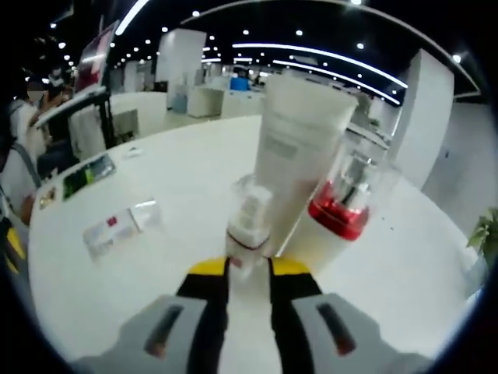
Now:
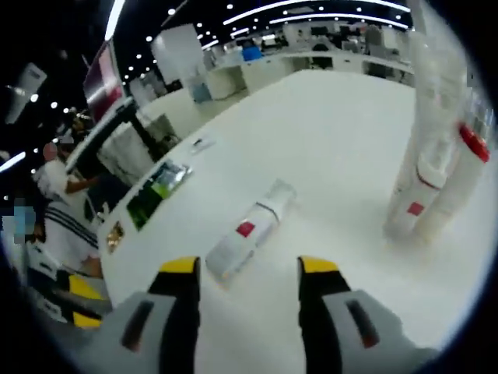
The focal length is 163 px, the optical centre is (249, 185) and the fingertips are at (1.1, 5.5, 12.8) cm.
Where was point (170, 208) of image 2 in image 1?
[88, 193]
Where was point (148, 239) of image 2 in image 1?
[66, 209]
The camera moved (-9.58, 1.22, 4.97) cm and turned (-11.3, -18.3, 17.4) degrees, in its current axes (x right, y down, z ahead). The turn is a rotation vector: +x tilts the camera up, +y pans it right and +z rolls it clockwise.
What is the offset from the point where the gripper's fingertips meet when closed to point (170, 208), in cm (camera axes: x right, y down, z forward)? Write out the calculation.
Same point in image 1: (88, 193)
Lens distortion: too large to triangulate
Estimated depth ≈ 24.2 cm
Right of the camera ≈ -12.8 cm
Down from the camera ≈ 3.7 cm
Offset = (right, down, depth) - fingertips = (-12.8, 3.7, 24.2) - (1.1, 5.5, 12.8) = (-13.9, -1.8, 11.4) cm
If I closed now, would that point be between the fingertips? no
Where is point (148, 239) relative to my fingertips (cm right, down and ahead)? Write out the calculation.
Same point in image 1: (66, 209)
Lens distortion: too large to triangulate
Estimated depth ≈ 21.0 cm
Right of the camera ≈ -15.9 cm
Down from the camera ≈ 8.4 cm
Offset = (right, down, depth) - fingertips = (-15.9, 8.4, 21.0) - (1.1, 5.5, 12.8) = (-17.0, 2.9, 8.2) cm
If I closed now, would that point be between the fingertips? no
